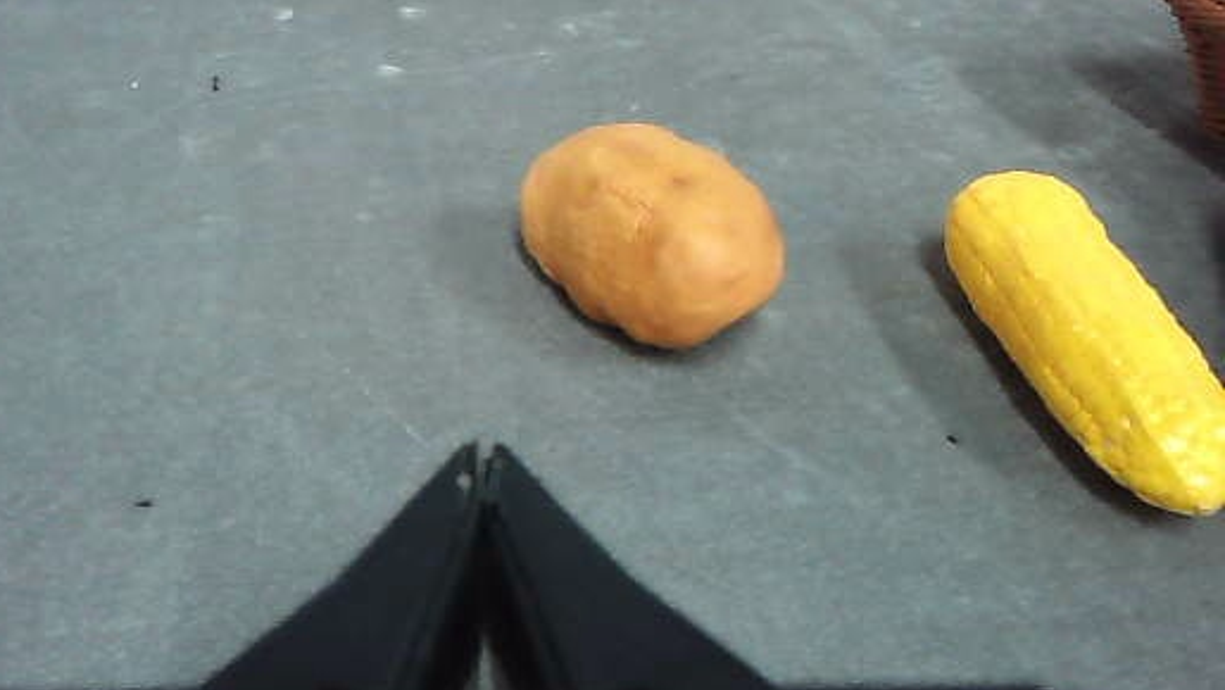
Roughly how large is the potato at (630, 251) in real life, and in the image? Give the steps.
Actual span ≈ 6.3 cm
Endpoints: (575, 306), (725, 157)
Apparent span = √((725 - 575)² + (306 - 157)²) = 211 px
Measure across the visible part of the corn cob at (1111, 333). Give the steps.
Actual span ≈ 4.2 cm
Endpoints: (1036, 391), (1159, 297)
Apparent span = √((1159 - 1036)² + (391 - 297)²) = 155 px
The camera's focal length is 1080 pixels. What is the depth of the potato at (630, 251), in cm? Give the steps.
Depth = focal length · actual span / apparent span = 1080 · 6.3 / 211 = 32.2 cm
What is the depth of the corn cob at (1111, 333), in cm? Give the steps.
Depth = focal length · actual span / apparent span = 1080 · 4.2 / 155 = 29.3 cm
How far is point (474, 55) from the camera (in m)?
0.510
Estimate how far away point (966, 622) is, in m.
0.249
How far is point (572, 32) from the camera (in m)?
0.537
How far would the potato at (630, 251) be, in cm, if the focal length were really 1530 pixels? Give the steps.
Depth = focal length · actual span / apparent span = 1530 · 6.3 / 211 = 45.7 cm
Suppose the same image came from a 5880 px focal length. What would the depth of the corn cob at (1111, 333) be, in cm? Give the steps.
Depth = focal length · actual span / apparent span = 5880 · 4.2 / 155 = 159.3 cm
